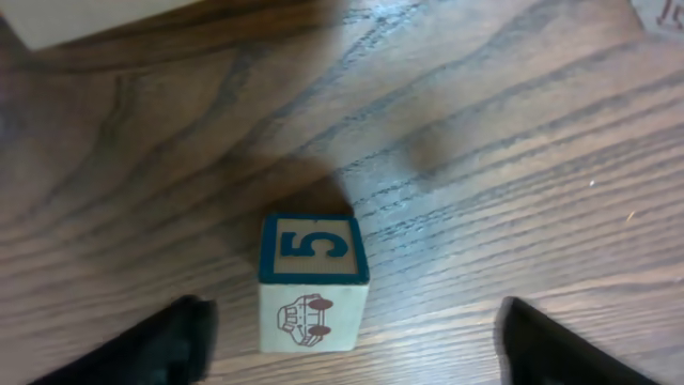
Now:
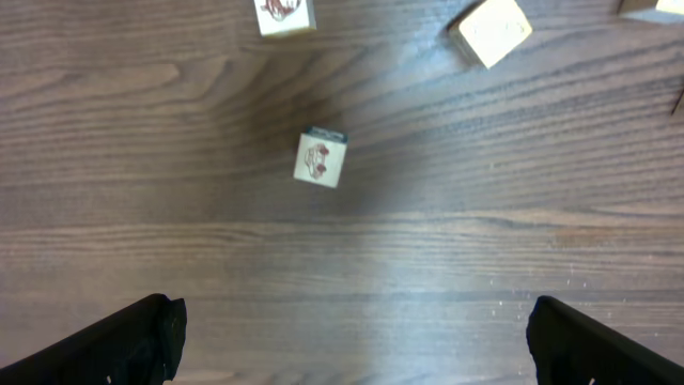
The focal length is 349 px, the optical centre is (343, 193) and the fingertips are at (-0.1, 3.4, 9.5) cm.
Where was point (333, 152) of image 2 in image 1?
[344, 301]
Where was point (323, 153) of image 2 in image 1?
[319, 308]
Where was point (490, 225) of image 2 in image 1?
[603, 294]
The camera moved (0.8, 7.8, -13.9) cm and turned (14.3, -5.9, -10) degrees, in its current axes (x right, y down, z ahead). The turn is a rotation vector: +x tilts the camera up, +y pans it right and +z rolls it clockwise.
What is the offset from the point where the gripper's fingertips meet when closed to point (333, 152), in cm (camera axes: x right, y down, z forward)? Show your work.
Match in image 1: (344, 301)
Lens distortion: small
Without the rotation = (344, 301) rotated by (-14.3, 5.9, 10) degrees = (353, 409)
Disparity in y = 409 − 152 = 257 px
Pixels from centre = 409 − 193 = 216 px
Depth = (focal length × move down − pixels from centre × move ahead) ÷ disparity = (349 × 7.8 − 216 × (-13.9)) ÷ 257 = (2722.2 − (-3002.4)) ÷ 257 = 5724.6 ÷ 257 = 22.3 cm
Right of the camera = (x − centre x) × depth ÷ focal length = (333 − 343) × 22.3 ÷ 349 = -0.6 cm
Down from the camera = (y − centre y) × depth ÷ focal length = (152 − 193) × 22.3 ÷ 349 = -2.6 cm
From the fingertips = (right, down, depth) − fingertips = (-0.6, -2.6, 22.3) − (-0.1, 3.4, 9.5) = (-0.5, -6.0, 12.8) cm
Between the fingers? no
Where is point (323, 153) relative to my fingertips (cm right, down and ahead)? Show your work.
Match in image 1: (319, 308)
Lens distortion: small
Without the rotation = (319, 308) rotated by (-14.3, 5.9, 10) degrees = (324, 411)
Disparity in y = 411 − 153 = 258 px
Pixels from centre = 411 − 193 = 218 px
Depth = (focal length × move down − pixels from centre × move ahead) ÷ disparity = (349 × 7.8 − 218 × (-13.9)) ÷ 258 = (2722.2 − (-3030.2)) ÷ 258 = 5752.4 ÷ 258 = 22.3 cm
Right of the camera = (x − centre x) × depth ÷ focal length = (323 − 343) × 22.3 ÷ 349 = -1.3 cm
Down from the camera = (y − centre y) × depth ÷ focal length = (153 − 193) × 22.3 ÷ 349 = -2.6 cm
From the fingertips = (right, down, depth) − fingertips = (-1.3, -2.6, 22.3) − (-0.1, 3.4, 9.5) = (-1.2, -6.0, 12.8) cm
Between the fingers? no
